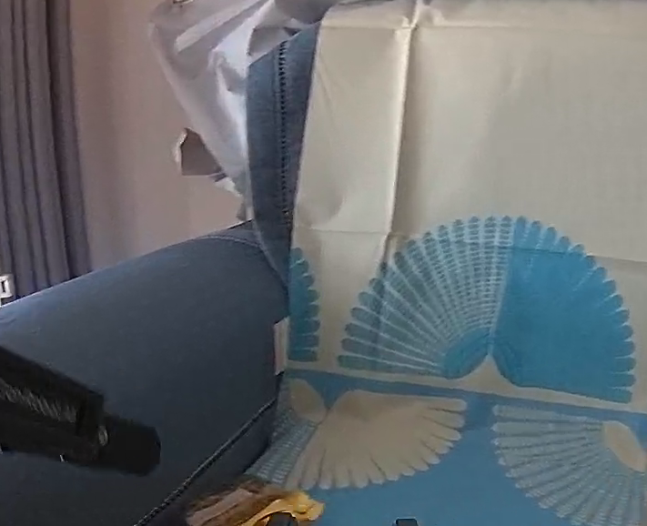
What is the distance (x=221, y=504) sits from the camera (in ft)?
1.525

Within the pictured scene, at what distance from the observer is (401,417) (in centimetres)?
61.2

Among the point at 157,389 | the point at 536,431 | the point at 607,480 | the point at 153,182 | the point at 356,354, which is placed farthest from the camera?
the point at 153,182

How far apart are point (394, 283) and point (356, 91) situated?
20.0 centimetres

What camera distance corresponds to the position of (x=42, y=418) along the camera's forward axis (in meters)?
0.152

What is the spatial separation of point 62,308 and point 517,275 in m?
0.393

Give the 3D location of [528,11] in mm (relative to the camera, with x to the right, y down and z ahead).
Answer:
(199, -257, 627)

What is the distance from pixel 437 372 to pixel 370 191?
0.185 m

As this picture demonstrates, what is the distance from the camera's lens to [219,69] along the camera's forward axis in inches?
29.46

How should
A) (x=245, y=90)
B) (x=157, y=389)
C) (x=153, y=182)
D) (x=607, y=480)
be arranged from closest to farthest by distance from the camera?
(x=157, y=389)
(x=607, y=480)
(x=245, y=90)
(x=153, y=182)

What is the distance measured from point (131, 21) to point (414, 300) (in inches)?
25.59

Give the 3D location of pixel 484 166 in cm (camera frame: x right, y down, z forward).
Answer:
(15.0, -9.4, 62.8)

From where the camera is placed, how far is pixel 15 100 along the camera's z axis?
0.915 meters

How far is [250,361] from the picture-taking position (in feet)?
1.920

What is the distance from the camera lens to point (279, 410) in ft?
2.109

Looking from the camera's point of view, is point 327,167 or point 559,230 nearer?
point 559,230

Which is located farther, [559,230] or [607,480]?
[559,230]

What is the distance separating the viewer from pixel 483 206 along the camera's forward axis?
62.5cm

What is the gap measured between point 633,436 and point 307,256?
13.87 inches

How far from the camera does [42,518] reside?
1.113ft

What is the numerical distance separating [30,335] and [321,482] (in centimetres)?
26.3

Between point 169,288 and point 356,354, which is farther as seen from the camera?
point 356,354

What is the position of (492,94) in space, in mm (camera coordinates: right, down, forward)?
(160, -166, 630)
